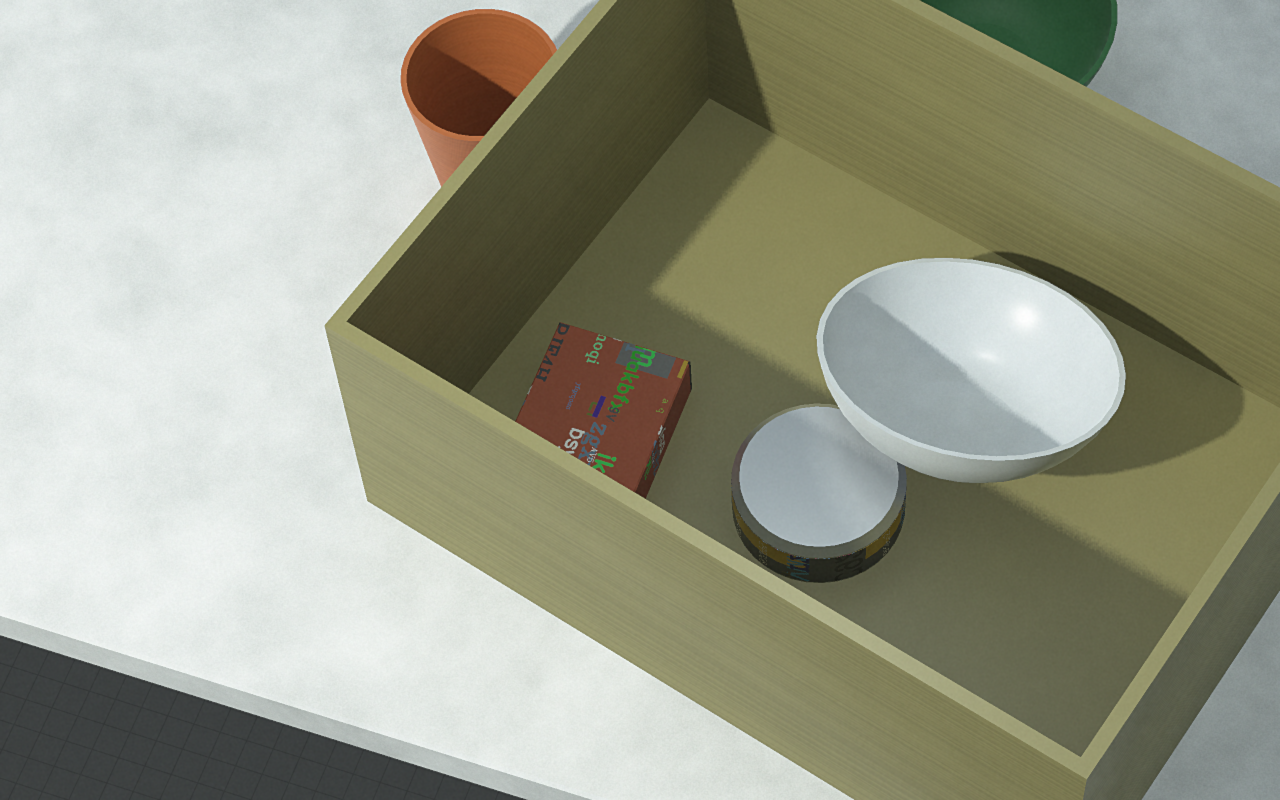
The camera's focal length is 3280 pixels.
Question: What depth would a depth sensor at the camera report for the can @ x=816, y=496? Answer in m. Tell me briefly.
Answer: Approximately 1.58 m.

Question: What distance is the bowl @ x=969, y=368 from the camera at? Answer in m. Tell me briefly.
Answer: Around 1.64 m.

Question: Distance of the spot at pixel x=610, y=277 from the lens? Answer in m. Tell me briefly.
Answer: The camera is 1.69 m from the spot at pixel x=610, y=277.

